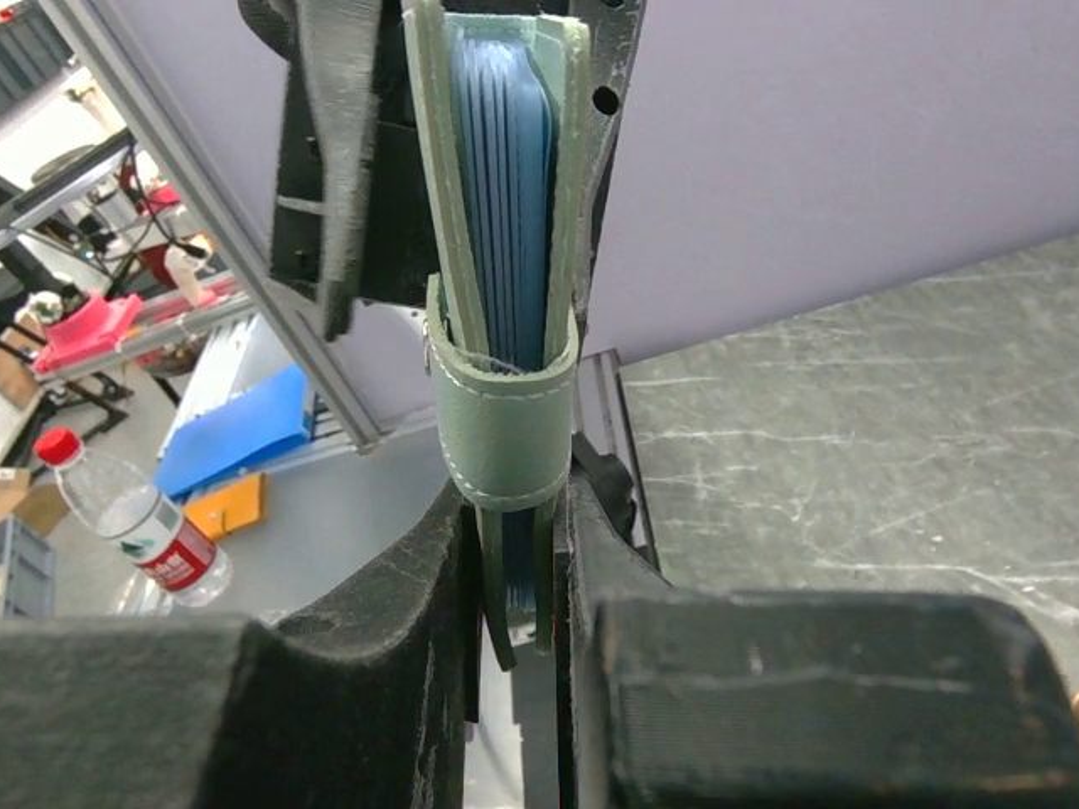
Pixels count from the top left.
- est. length of the red-capped bottle at (x=115, y=498) (metres): 0.226
